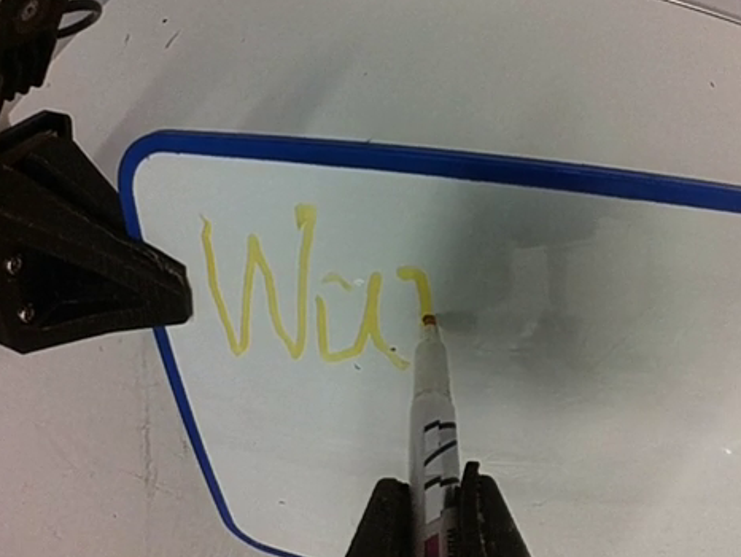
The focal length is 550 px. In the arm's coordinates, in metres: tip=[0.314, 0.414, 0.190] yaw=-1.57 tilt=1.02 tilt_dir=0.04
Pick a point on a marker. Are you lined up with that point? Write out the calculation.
Marker: at (434, 467)
Going straight down, the gripper lands at: (463, 520)
Gap right in the picture ≈ -0.002 m
Gap up in the picture ≈ 0.006 m
Picture right, in the arm's axes = (cos(yaw), sin(yaw)) = (cos(-1.57), sin(-1.57)) = (0.001, -1.000)
Picture up, in the arm's axes = (-sin(yaw), cos(yaw)) = (1.000, 0.001)
Move = gap right * picture right + gap up * picture up = -0.002 * (0.001, -1.000) + 0.006 * (1.000, 0.001) = (0.006, 0.002) m
Goal = tip + move = (0.314, 0.414) + (0.006, 0.002) = (0.320, 0.416) m
Distance to move = sqrt(0.006^2 + 0.002^2) = 0.006 m
Lined up (within 0.02 m)? 0.006 < 0.02, so yes
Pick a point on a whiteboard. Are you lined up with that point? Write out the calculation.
Whiteboard: at (700, 374)
Going straight down, the gripper lands at: (463, 520)
Gap right in the picture ≈ 0.071 m
Gap up in the picture ≈ 0.032 m
Picture right, in the arm's axes = (cos(yaw), sin(yaw)) = (cos(-1.57), sin(-1.57)) = (0.001, -1.000)
Picture up, in the arm's axes = (-sin(yaw), cos(yaw)) = (1.000, 0.001)
Move = gap right * picture right + gap up * picture up = 0.071 * (0.001, -1.000) + 0.032 * (1.000, 0.001) = (0.032, -0.071) m
Goal = tip + move = (0.314, 0.414) + (0.032, -0.071) = (0.346, 0.343) m
Distance to move = sqrt(0.032^2 + (-0.071)^2) = 0.078 m
Lined up (within 0.02 m)? 0.078 >= 0.02, so no
